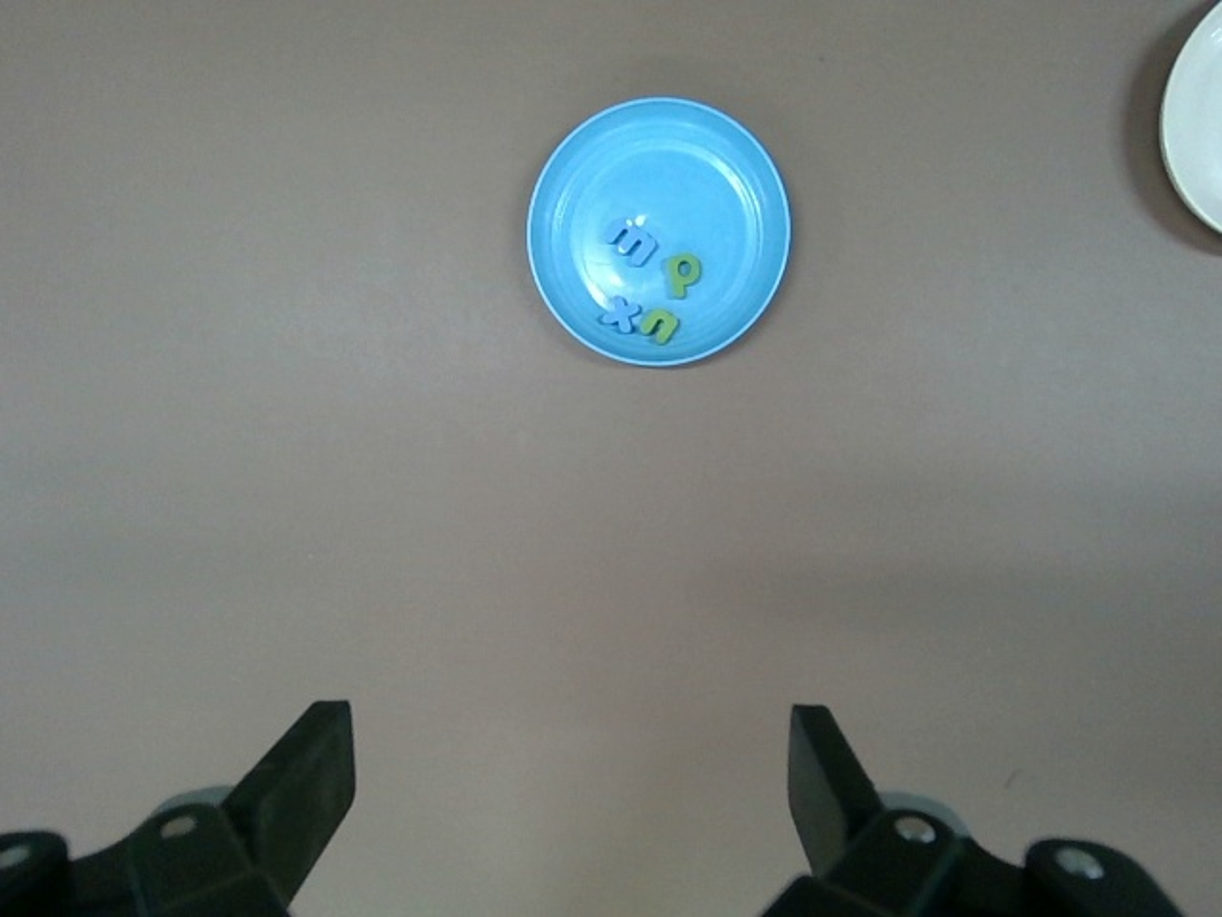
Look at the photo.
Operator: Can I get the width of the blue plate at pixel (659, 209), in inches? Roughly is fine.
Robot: Just about 8in.
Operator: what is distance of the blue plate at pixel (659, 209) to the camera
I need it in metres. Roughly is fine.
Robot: The blue plate at pixel (659, 209) sits about 0.57m away.
